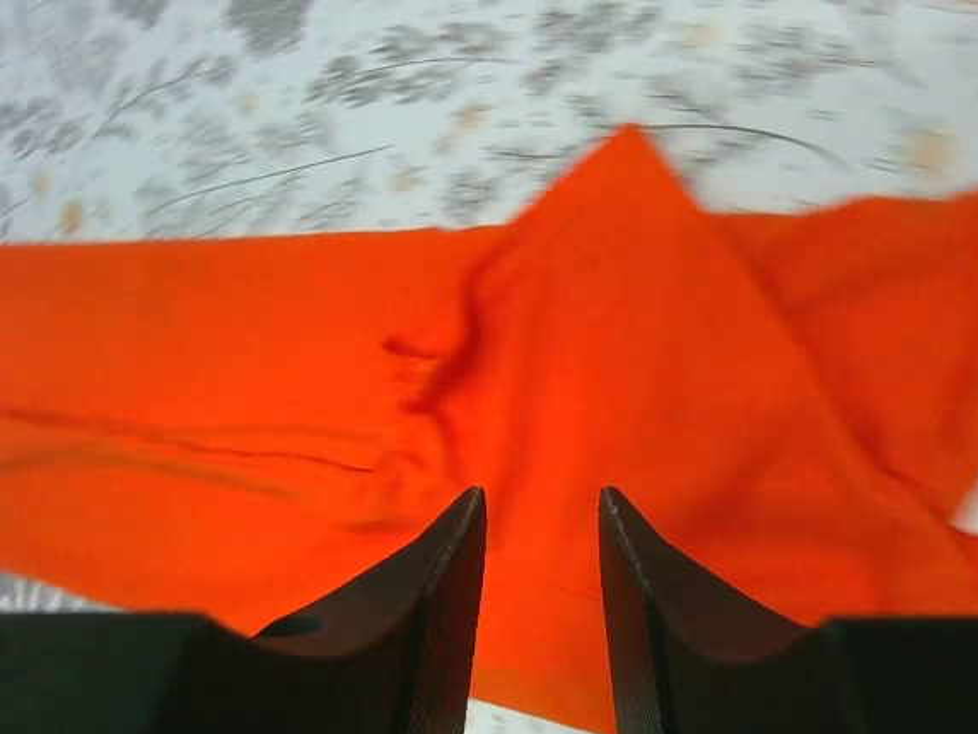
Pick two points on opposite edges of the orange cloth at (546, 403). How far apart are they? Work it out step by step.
Actual size ≈ 20.8 cm
Edge pixels: (546, 193), (546, 716)
Size in pixels = 716 - 193 = 523 px
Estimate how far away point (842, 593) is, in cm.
21.9
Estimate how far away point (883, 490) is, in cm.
20.9
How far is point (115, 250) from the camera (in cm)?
36.8
